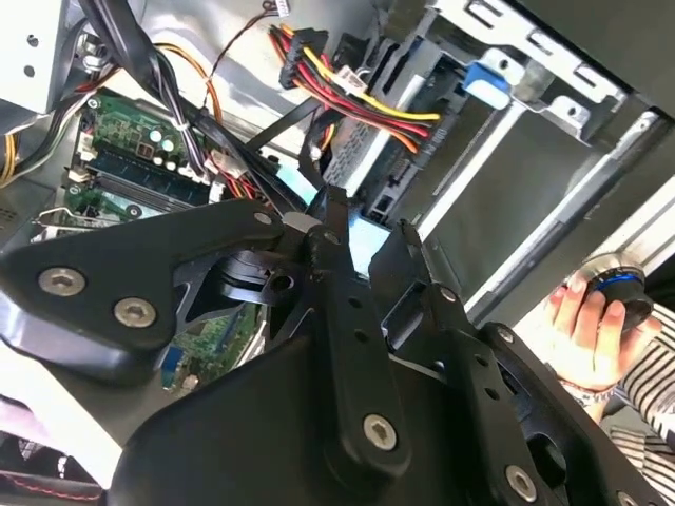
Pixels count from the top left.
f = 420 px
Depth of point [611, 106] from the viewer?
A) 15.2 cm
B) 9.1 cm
A
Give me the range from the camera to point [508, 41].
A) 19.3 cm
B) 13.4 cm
B
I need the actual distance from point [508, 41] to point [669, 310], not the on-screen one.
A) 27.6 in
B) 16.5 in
A
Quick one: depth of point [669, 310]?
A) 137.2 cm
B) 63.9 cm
B
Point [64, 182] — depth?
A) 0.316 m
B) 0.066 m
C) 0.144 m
A
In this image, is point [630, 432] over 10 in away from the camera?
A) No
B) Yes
B
